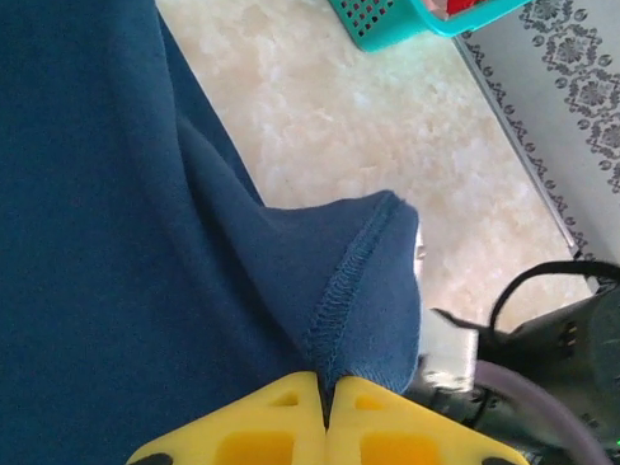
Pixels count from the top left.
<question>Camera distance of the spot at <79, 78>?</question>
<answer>0.299 m.</answer>
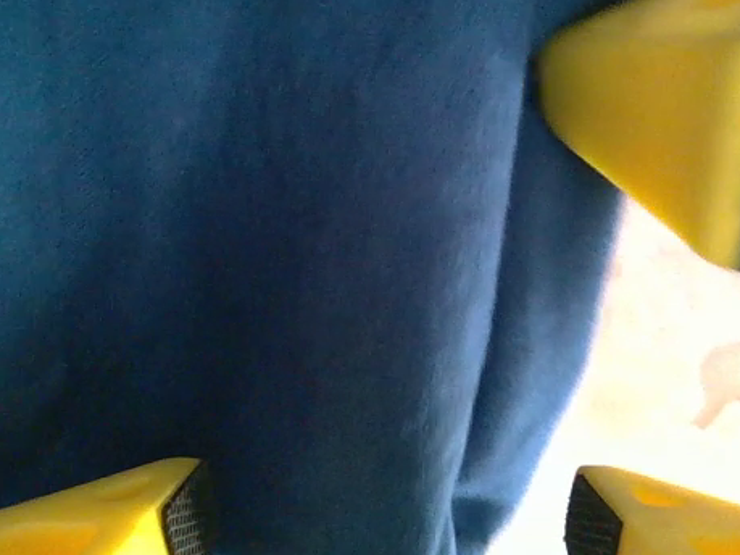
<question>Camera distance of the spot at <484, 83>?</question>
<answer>0.086 m.</answer>
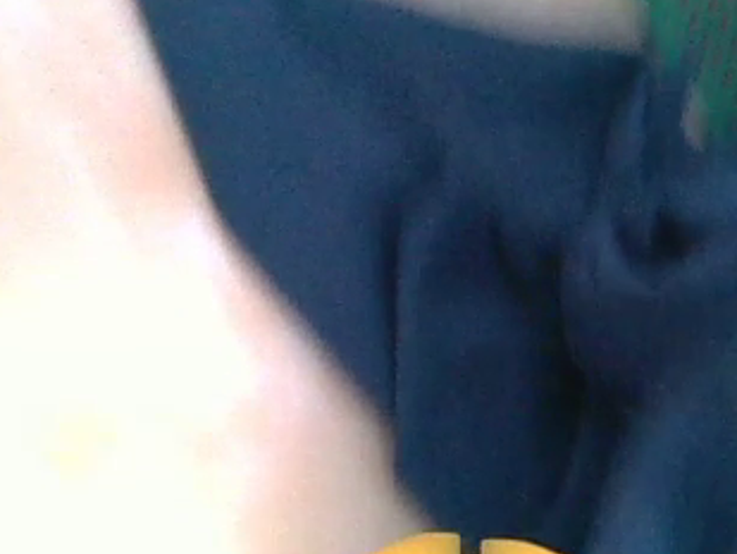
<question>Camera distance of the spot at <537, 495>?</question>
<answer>0.289 m.</answer>
